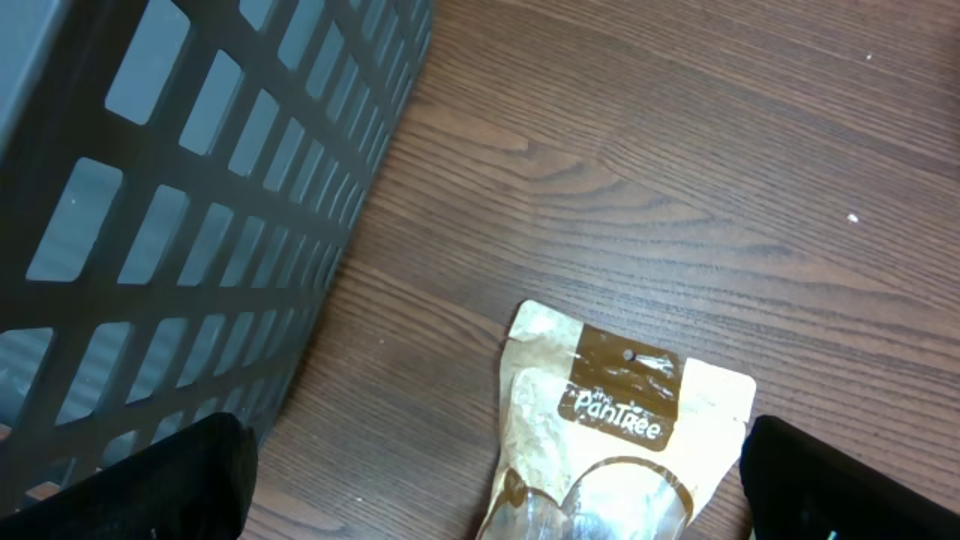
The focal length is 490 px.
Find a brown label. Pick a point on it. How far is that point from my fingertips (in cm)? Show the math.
Where the fingertips would meet: at (477, 444), depth: about 9.5 cm
Brown label: at (621, 395), depth: about 30.2 cm
Forward = object depth - fingertip depth = 30.2 - 9.5 = 20.7 cm
Right of the fingertips: about 8.8 cm
Down from the fingertips: about 4.3 cm
Distance = sqrt(forward^2 + right^2 + down^2) = sqrt(20.7^2 + 8.8^2 + 4.3^2) = 22.9 cm
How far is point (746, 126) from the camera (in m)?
0.328
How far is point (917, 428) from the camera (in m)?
0.308
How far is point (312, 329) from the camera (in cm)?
32.9
